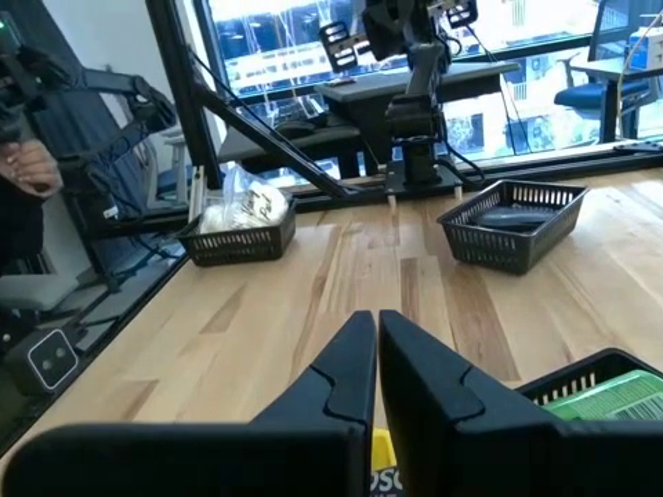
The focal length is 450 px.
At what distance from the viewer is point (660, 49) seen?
1.87 metres

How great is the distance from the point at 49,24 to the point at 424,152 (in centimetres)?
307.9

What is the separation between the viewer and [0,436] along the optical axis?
0.38 m

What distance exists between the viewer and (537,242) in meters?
0.44

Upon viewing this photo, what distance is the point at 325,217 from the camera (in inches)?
29.08

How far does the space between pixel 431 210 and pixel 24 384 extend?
543 mm

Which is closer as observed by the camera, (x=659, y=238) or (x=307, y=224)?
(x=659, y=238)

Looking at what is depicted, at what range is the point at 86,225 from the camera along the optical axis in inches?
33.59

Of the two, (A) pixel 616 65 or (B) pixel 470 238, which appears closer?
(B) pixel 470 238

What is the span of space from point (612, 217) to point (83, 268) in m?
3.15

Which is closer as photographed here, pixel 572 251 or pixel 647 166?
pixel 572 251

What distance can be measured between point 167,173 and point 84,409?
2.69 metres

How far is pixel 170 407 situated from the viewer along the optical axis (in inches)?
14.60

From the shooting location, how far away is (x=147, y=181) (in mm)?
2846

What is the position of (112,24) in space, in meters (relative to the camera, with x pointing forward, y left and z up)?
(3.083, 1.498, 1.538)

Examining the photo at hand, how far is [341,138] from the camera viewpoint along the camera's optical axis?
3.572 feet

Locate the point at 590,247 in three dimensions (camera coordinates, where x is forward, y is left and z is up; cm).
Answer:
(48.8, -28.7, 0.1)

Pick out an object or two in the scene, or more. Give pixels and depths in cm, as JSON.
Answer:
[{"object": "black basket", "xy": [239, 220], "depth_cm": 60.2}]
